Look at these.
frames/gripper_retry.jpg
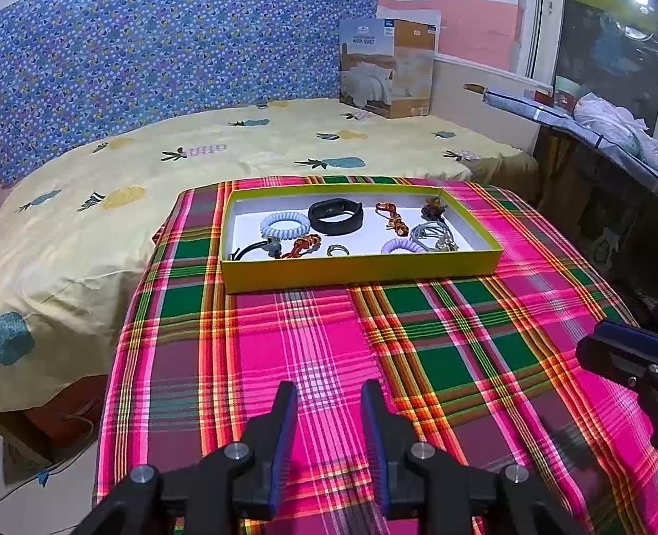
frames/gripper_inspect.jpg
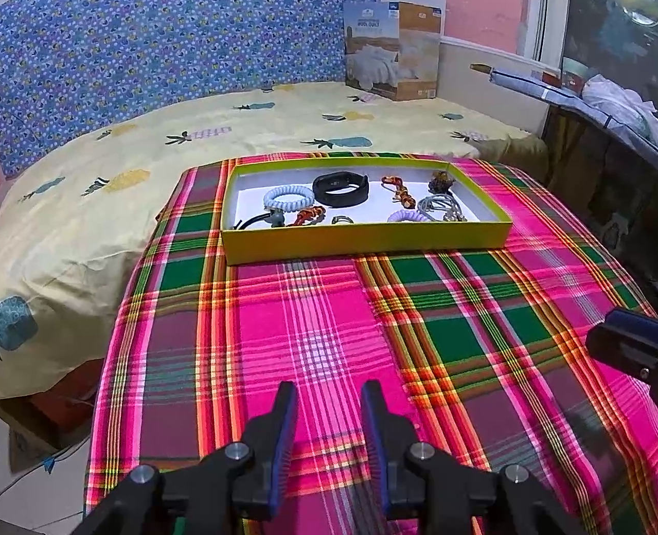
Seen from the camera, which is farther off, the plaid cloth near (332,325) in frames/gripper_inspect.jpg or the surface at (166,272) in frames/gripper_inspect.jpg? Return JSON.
{"value": "surface at (166,272) in frames/gripper_inspect.jpg"}

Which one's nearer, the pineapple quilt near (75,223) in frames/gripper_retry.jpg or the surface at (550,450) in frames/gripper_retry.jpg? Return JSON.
{"value": "surface at (550,450) in frames/gripper_retry.jpg"}

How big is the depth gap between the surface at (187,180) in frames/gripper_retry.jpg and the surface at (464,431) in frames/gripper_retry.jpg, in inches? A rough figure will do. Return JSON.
{"value_in": 19}

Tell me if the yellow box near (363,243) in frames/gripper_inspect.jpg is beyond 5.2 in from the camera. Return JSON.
{"value": true}

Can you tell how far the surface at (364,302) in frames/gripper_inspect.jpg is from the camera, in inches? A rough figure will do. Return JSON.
{"value_in": 9}

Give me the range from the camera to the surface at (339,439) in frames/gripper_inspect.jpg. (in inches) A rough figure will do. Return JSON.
{"value_in": 6}

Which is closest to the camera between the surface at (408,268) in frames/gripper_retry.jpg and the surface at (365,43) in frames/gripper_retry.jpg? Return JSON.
{"value": "surface at (408,268) in frames/gripper_retry.jpg"}

